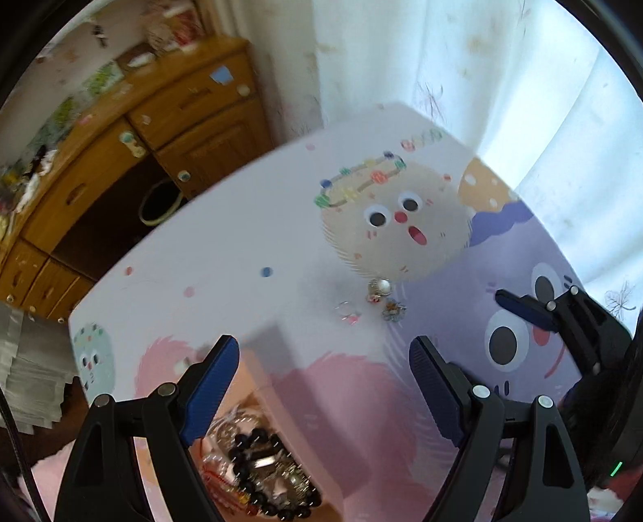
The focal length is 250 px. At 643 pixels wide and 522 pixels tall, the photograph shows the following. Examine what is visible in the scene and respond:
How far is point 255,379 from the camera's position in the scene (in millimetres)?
200

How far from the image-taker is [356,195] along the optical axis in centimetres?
27.5

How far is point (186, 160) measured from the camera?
61.2 centimetres

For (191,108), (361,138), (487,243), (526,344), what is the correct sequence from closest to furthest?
(526,344) → (487,243) → (361,138) → (191,108)

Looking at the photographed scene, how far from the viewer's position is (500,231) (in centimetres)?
24.9

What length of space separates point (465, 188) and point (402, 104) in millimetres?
198

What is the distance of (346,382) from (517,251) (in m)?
0.25

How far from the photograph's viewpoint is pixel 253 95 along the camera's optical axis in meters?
0.57

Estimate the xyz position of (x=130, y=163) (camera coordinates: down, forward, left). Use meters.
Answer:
(-0.267, 0.486, 0.504)

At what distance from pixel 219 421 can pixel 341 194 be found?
0.864 feet

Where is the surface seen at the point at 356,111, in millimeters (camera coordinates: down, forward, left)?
(-268, 387, -61)

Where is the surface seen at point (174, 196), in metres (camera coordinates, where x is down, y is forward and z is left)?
(-0.275, 0.892, 0.610)

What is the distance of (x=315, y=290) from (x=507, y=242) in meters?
0.24

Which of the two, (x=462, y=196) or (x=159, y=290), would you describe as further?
(x=462, y=196)

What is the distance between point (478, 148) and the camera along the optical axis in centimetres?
28.9

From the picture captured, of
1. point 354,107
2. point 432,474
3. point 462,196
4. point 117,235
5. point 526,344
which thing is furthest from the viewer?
point 117,235

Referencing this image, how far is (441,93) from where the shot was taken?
27.5 centimetres

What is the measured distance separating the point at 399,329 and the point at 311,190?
0.18 metres

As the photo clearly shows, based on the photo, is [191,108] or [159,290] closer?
[159,290]

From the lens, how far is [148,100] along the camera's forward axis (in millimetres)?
392

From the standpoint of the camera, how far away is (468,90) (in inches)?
9.00

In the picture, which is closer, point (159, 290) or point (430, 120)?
point (159, 290)

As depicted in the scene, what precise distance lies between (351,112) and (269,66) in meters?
0.29
